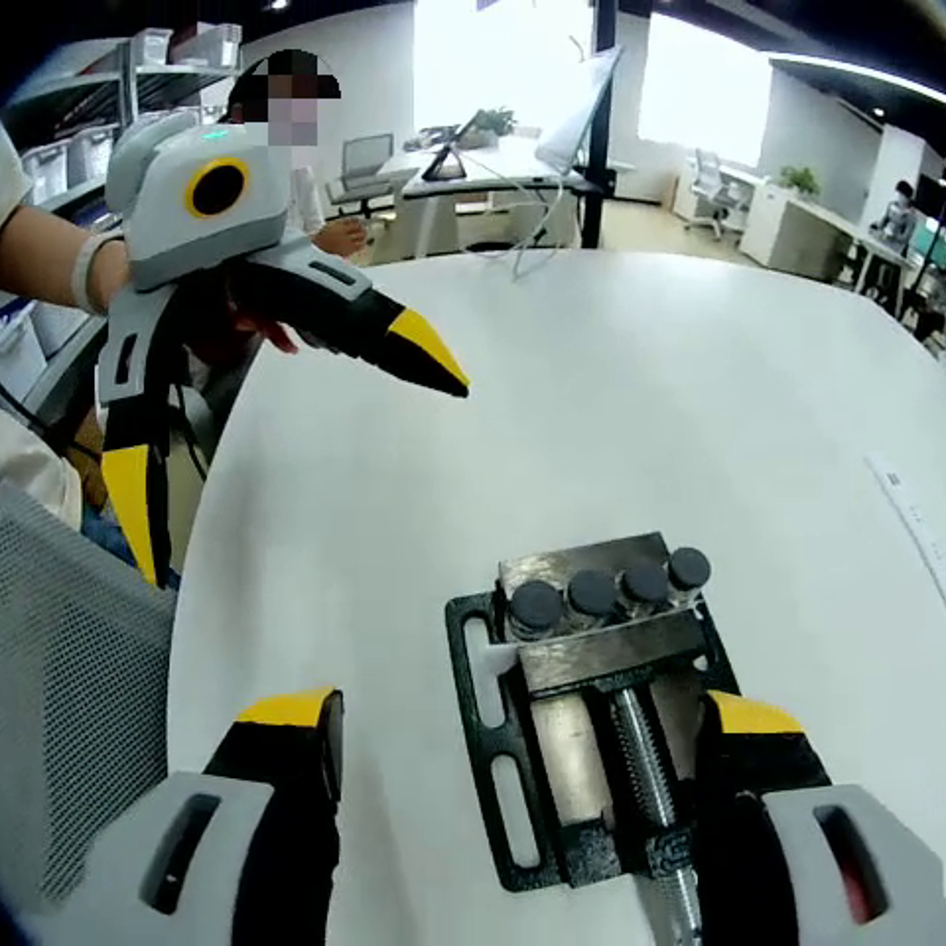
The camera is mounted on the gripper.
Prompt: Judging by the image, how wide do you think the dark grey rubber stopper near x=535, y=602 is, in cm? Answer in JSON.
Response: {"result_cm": 1.8}

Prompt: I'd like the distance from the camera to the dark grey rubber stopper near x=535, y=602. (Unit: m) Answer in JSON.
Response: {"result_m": 0.150}

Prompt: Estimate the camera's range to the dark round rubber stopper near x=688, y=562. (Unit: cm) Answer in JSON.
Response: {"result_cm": 15.9}

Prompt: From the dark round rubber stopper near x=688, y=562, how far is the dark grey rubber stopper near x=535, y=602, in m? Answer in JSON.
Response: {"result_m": 0.066}

